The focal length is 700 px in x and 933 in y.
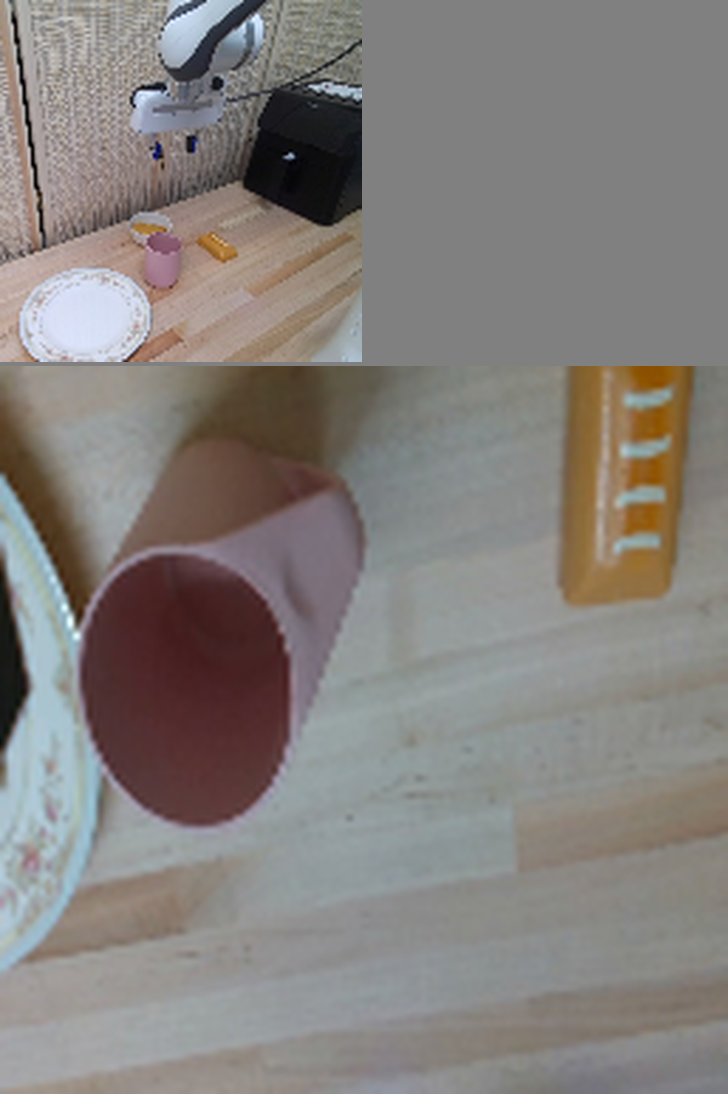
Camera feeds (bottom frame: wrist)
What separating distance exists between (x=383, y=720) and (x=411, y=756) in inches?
0.88

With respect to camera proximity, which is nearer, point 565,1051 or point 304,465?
point 304,465

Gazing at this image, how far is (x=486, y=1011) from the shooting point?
0.452 meters

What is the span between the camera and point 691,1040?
0.460 meters

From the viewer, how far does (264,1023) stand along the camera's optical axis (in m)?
0.457

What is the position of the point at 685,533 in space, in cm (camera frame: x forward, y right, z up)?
(35.1, 15.9, 7.2)

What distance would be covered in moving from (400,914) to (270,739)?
16.0 cm

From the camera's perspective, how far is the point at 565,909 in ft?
1.396

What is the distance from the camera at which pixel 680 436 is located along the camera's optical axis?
1.034 ft

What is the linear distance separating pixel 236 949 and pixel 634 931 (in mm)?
244

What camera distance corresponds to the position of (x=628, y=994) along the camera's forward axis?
447 millimetres

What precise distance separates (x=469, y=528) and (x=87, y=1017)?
1.086 ft

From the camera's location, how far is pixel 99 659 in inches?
10.92

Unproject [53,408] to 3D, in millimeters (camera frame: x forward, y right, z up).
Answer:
(337, -148, 114)

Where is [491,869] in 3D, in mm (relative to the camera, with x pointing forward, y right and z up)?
(416, 75, -63)

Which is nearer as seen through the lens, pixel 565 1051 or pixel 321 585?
pixel 321 585

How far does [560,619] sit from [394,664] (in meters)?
0.087

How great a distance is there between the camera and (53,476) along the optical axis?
1.141 ft

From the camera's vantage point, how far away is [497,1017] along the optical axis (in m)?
0.454

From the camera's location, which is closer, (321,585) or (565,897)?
(321,585)

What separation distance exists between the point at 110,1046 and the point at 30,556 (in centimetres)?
24.7
